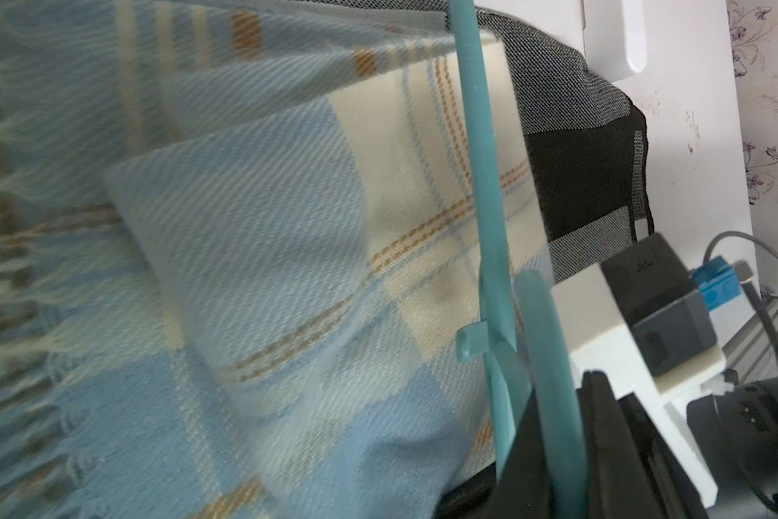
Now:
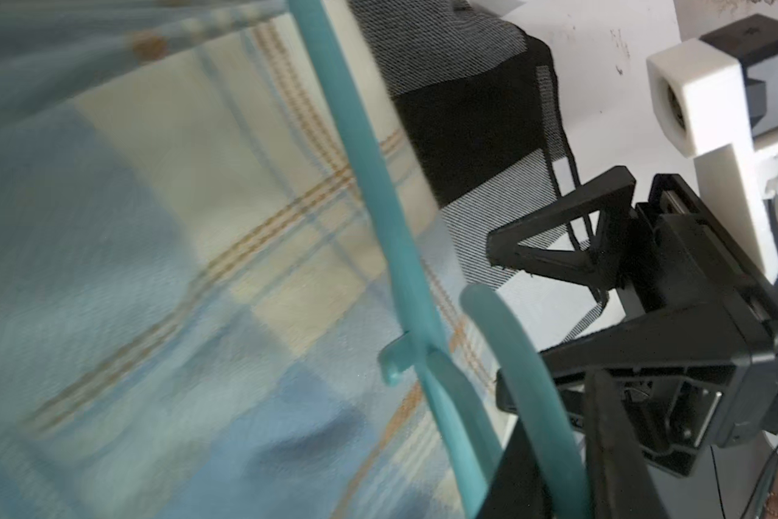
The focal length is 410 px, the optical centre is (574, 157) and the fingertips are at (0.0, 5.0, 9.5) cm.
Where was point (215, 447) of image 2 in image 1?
[348, 430]
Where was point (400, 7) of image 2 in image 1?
[544, 60]
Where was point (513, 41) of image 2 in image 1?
[621, 105]
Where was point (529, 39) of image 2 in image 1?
[632, 106]
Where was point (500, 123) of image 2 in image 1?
[601, 175]
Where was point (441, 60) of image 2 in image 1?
[566, 110]
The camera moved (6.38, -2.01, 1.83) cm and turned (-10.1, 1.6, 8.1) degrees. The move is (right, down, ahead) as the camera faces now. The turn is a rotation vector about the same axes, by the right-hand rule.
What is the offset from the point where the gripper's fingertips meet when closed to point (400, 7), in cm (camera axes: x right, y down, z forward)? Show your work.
Match in image 1: (544, 60)
Lens distortion: small
Corrected for the turn = (544, 60) rotated by (10.1, -1.6, -8.1) degrees = (511, -14)
Parallax in x = 511 − 400 = 111 px
Pixels from centre = 511 − 574 = -63 px
Depth = (focal length × move right − pixels from centre × move ahead) / parallax = (410 × 6.38 − (-63) × 1.83) / 111 = (2615.8 − (-115.29)) / 111 = 2731.09 / 111 = 24.6 cm
Right of the camera ≈ -10.5 cm
Down from the camera ≈ -8.5 cm
From the fingertips = (right, down, depth) − fingertips = (-10.5, -8.5, 24.6) − (0.0, 5.0, 9.5) = (-10.5, -13.5, 15.1) cm
Between the fingers? no
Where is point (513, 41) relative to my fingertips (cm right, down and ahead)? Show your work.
Match in image 1: (621, 105)
Lens distortion: small
Corrected for the turn = (621, 105) rotated by (10.1, -1.6, -8.1) degrees = (598, 24)
Parallax in x = 598 − 513 = 85 px
Pixels from centre = 598 − 574 = 24 px
Depth = (focal length × move right − pixels from centre × move ahead) / parallax = (410 × 6.38 − 24 × 1.83) / 85 = (2615.8 − 43.92) / 85 = 2571.88 / 85 = 30.3 cm
Right of the camera ≈ -4.5 cm
Down from the camera ≈ -8.1 cm
From the fingertips = (right, down, depth) − fingertips = (-4.5, -8.1, 30.3) − (0.0, 5.0, 9.5) = (-4.5, -13.1, 20.8) cm
Between the fingers? no
